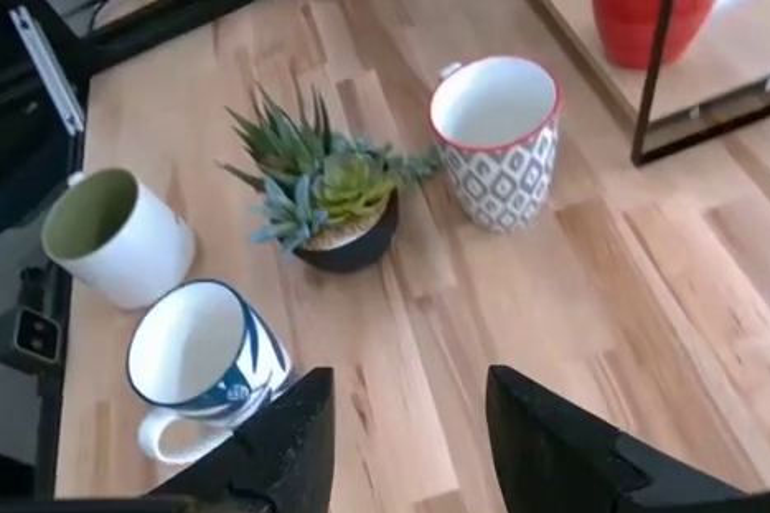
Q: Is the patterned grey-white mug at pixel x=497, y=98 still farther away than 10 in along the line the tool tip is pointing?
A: Yes.
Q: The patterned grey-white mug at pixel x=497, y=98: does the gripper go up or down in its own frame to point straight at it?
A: It's up.
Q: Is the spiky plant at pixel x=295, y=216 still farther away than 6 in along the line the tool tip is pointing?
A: Yes.
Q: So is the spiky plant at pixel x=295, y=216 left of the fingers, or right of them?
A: The answer is left.
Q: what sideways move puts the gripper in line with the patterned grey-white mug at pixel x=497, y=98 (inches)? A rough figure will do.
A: 3 in right, roughly.
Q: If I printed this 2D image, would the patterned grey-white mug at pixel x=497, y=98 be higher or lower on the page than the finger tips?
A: The patterned grey-white mug at pixel x=497, y=98 is higher in the 2D image.
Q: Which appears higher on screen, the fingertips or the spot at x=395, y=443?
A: The fingertips are higher in the image.
